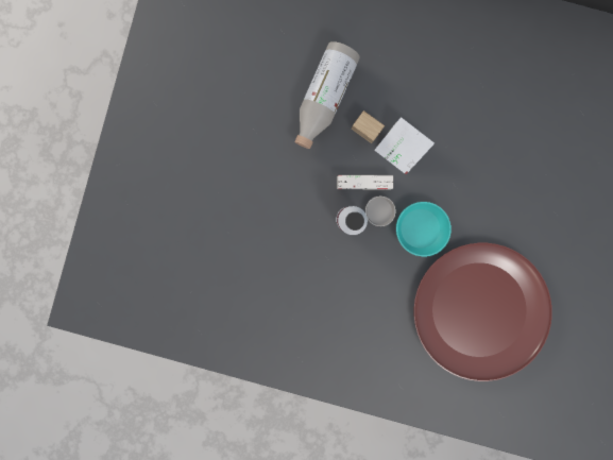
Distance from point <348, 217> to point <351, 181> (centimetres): 11.0 cm
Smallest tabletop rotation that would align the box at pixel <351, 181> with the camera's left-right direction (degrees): 0 deg
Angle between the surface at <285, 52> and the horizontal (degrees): 0 deg
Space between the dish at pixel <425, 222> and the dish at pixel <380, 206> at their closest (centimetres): 0.7 cm
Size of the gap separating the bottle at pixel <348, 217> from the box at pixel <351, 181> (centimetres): 3.2 cm
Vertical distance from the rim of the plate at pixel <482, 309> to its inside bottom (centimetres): 1.7 cm
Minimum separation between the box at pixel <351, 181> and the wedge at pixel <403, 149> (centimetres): 2.1 cm
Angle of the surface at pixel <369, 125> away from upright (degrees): 90 deg
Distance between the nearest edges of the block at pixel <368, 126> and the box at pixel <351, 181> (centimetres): 6.2 cm
